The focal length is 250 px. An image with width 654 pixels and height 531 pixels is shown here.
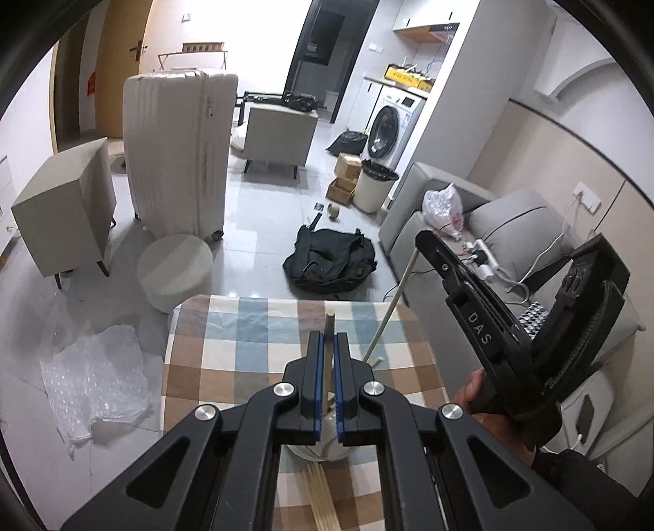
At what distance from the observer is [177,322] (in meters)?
0.433

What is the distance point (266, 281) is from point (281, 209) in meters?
0.536

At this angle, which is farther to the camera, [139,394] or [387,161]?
[387,161]

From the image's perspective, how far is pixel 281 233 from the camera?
123.2 cm

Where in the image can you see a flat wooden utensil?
[329, 327]

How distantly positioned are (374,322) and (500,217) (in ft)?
2.812

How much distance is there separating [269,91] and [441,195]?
2137 mm

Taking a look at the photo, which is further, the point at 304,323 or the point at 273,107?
the point at 273,107

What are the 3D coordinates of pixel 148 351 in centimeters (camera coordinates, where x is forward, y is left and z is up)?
(65.5, 58.9, -24.1)

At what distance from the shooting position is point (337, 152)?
6.825 ft

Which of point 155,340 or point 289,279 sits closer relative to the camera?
point 155,340

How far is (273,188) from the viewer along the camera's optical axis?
149.8 centimetres

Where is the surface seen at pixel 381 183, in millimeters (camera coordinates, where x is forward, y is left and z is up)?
(1400, -325, 569)

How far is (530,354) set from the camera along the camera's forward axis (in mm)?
107

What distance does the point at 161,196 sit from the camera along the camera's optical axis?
0.680m

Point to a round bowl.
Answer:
(323, 447)

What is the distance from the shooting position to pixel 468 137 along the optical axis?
1313 mm

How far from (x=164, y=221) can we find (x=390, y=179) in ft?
3.988

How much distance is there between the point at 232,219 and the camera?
1210 millimetres
